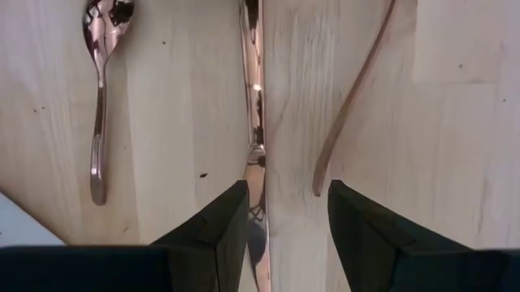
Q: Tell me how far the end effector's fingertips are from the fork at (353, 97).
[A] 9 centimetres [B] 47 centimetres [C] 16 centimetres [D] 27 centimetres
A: [A]
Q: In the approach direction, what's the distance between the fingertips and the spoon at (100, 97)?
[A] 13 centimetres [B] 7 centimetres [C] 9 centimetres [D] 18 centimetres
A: [C]
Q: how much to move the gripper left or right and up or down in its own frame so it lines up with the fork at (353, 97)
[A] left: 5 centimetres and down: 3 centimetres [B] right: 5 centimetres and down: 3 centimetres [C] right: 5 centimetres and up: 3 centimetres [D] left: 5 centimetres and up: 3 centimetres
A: [C]
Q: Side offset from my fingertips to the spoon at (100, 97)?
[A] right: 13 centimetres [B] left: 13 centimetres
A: [B]
